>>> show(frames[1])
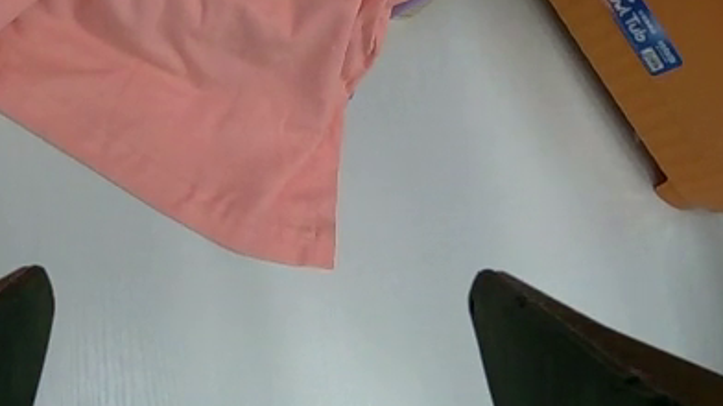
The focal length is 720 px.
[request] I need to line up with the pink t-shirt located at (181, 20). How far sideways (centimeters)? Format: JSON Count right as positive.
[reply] {"right_cm": -5.3}
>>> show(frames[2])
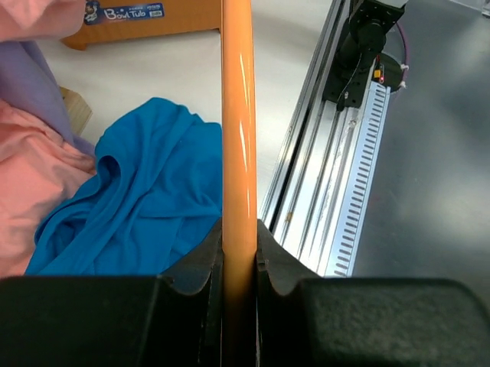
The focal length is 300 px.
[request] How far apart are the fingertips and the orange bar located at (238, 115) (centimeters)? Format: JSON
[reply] {"estimate_cm": 6.6}
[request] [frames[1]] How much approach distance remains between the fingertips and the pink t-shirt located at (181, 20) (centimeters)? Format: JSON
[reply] {"estimate_cm": 25.4}
